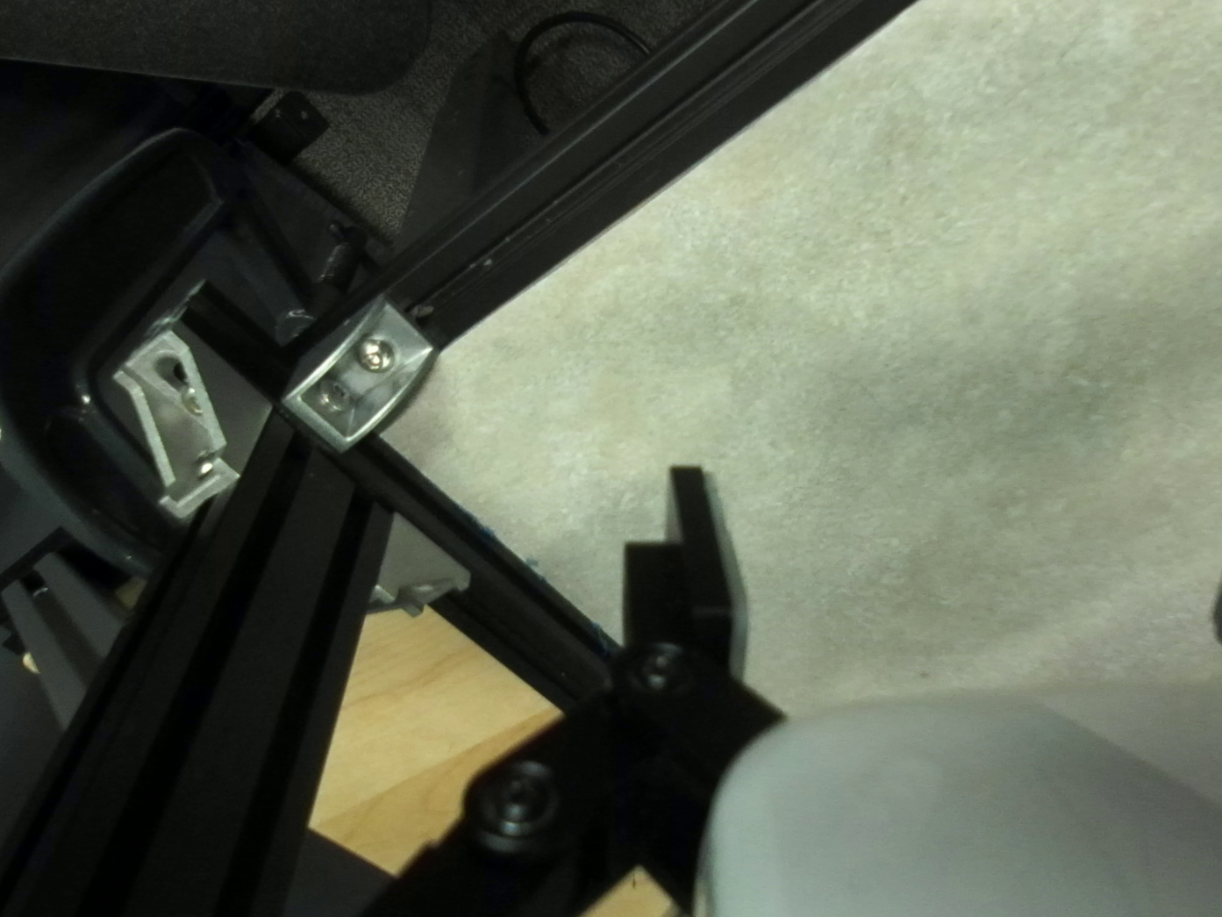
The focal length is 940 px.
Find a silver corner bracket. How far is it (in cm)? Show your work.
Pixel: (360, 372)
Endpoints: (308, 425), (410, 323)
Span in the image = sqrt((410 - 308)**2 + (425 - 323)**2) = 144 px
Real span ~ 3.4 cm
Distance from the camera = focal length * real span / span in the image = 940 * 3.4 / 144 = 22.2 cm
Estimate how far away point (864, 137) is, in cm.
20.0
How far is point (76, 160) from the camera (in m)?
0.792
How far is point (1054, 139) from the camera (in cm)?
20.1
